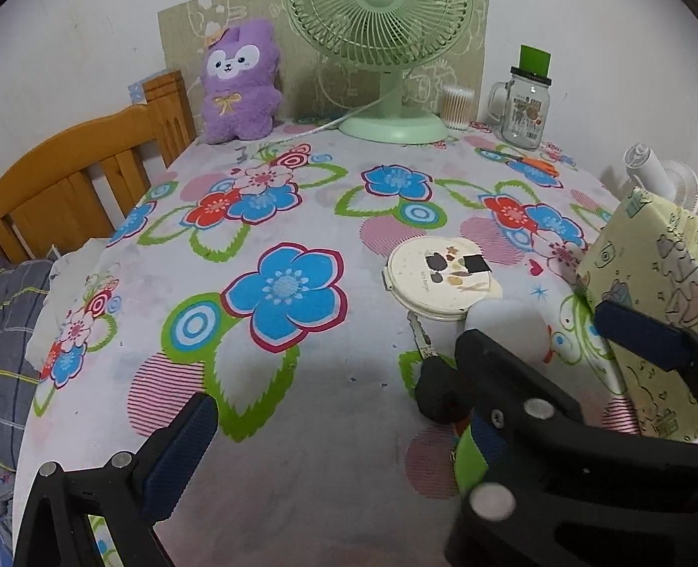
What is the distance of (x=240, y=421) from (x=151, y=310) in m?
0.117

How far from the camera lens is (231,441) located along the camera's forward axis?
0.429 feet

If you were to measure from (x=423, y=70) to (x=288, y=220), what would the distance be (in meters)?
0.443

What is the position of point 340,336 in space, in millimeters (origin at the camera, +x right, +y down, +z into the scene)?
(-5, 31, 176)

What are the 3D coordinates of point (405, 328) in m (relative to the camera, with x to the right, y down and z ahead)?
(0.034, 0.026, 0.179)

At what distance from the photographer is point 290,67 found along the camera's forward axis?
1.448 feet

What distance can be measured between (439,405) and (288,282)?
12.6 centimetres

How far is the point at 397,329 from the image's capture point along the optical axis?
0.179 metres

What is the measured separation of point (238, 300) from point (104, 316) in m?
0.124

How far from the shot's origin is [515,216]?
0.882 ft

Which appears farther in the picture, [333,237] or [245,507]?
[333,237]

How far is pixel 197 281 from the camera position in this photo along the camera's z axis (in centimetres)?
21.0

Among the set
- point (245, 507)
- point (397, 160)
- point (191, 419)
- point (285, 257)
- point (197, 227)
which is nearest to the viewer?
point (191, 419)

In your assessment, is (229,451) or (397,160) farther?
(397,160)

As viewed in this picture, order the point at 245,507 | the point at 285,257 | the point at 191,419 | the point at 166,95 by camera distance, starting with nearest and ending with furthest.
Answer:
the point at 191,419
the point at 245,507
the point at 285,257
the point at 166,95

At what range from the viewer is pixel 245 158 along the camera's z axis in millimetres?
369

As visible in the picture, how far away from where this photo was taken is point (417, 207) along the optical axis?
0.897ft

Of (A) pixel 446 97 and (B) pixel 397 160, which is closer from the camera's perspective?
(B) pixel 397 160

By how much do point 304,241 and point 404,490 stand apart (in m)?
0.188

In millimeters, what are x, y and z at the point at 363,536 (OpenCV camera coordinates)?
(7, 110, 100)

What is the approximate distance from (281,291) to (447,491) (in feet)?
0.514

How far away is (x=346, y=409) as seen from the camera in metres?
0.145

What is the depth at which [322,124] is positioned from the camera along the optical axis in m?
0.463
